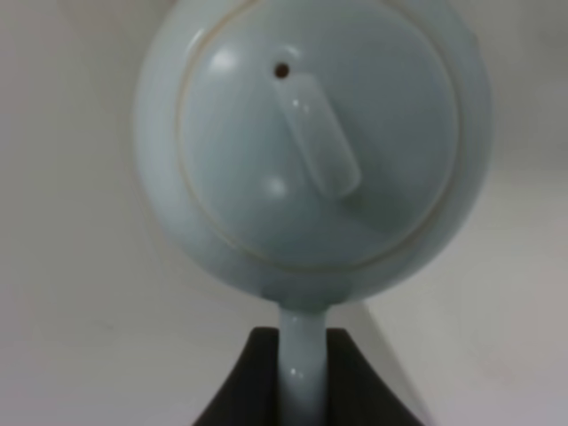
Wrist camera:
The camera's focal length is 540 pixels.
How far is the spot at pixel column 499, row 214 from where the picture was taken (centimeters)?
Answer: 22.5
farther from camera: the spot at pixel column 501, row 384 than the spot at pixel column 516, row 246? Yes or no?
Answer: Yes.
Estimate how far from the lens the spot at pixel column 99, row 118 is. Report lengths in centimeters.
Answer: 31.8
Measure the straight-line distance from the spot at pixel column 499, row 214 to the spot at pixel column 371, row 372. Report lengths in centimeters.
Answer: 14.8
